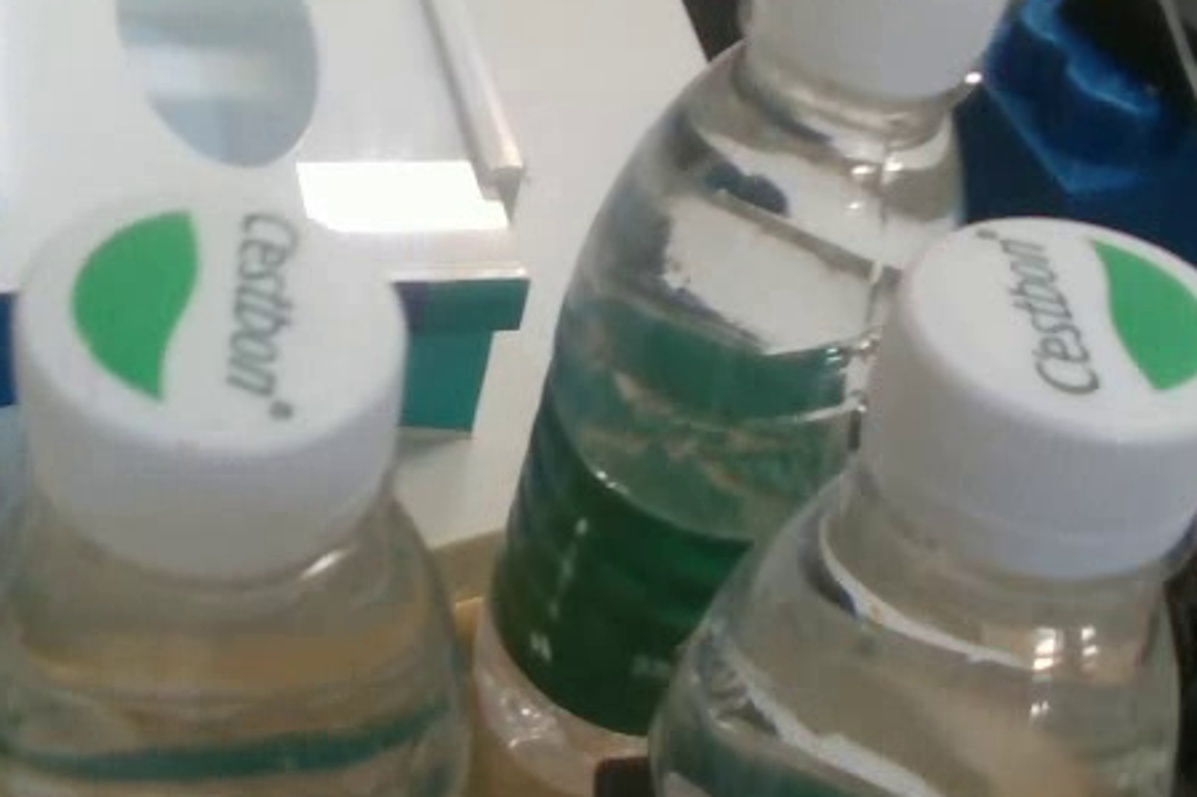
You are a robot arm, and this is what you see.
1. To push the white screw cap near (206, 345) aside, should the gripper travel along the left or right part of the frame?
left
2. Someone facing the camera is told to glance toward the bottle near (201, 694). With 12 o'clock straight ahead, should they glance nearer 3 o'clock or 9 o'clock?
3 o'clock
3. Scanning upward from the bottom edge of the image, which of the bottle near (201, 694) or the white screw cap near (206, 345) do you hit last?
the white screw cap
